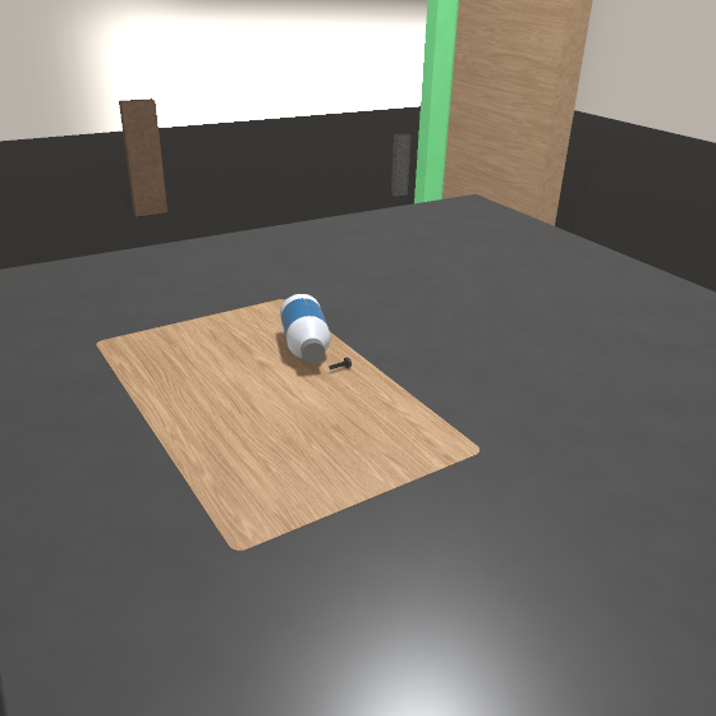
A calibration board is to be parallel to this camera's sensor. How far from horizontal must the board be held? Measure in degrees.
61
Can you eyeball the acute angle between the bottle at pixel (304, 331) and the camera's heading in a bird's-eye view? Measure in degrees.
13
